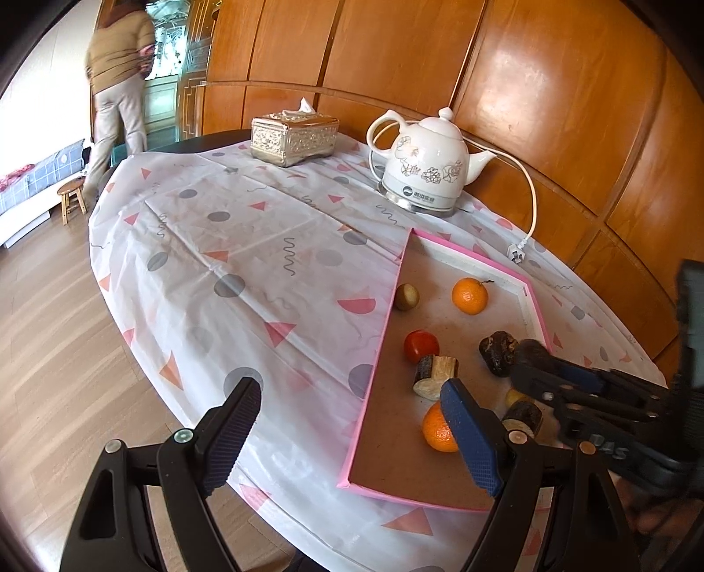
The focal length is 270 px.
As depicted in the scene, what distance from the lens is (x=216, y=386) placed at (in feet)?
0.567

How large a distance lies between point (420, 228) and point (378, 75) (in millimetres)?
434

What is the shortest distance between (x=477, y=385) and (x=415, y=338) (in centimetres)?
7.7

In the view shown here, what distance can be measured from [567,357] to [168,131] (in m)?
3.807

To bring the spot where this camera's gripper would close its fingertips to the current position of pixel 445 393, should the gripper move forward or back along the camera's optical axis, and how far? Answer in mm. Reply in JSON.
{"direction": "back", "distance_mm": 21}

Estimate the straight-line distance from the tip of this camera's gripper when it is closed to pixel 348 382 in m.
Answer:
0.067

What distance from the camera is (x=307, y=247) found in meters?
0.300

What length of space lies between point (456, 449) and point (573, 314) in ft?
1.201

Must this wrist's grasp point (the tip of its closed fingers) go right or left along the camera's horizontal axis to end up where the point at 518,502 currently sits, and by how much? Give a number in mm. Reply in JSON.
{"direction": "right", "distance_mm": 42}

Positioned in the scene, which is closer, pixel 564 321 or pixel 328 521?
pixel 328 521

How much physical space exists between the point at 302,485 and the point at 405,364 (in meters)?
0.122

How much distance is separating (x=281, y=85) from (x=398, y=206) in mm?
623

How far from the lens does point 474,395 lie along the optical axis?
0.205m

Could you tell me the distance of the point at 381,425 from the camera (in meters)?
0.173

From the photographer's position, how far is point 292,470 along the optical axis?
0.488 ft

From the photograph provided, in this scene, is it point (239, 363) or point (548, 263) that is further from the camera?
point (548, 263)

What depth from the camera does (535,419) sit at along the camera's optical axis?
0.516 ft

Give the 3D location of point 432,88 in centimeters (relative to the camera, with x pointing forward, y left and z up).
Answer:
(41.9, -17.9, 46.5)

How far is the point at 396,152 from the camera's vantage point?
0.402 metres

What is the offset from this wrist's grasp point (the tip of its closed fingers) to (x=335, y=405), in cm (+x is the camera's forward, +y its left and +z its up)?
(4.9, 0.9, -3.5)

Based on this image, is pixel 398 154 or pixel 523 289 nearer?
pixel 523 289

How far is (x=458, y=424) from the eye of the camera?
9.2cm

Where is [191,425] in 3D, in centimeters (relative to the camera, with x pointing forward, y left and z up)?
(17.1, 12.4, -9.4)

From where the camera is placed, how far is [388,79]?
458 mm

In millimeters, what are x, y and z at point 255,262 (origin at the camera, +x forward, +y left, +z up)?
(263, 96, 44)

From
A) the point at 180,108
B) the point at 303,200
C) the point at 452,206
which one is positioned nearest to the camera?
the point at 303,200

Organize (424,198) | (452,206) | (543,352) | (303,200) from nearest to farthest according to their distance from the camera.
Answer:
(543,352), (303,200), (424,198), (452,206)
